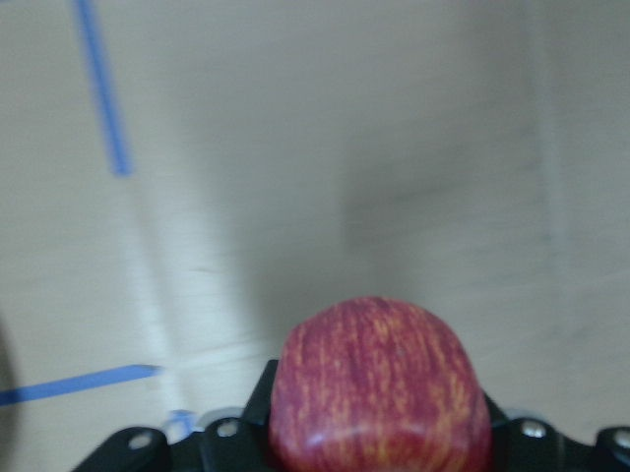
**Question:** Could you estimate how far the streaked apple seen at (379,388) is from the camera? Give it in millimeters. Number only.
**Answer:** 106

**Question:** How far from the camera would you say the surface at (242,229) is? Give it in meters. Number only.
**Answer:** 0.272

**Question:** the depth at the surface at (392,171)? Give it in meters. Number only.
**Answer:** 0.261

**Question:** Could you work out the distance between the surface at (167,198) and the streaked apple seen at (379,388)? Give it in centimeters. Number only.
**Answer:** 20.3

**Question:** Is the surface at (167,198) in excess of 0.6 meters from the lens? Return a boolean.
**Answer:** False

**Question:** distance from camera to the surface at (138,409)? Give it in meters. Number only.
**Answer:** 0.294

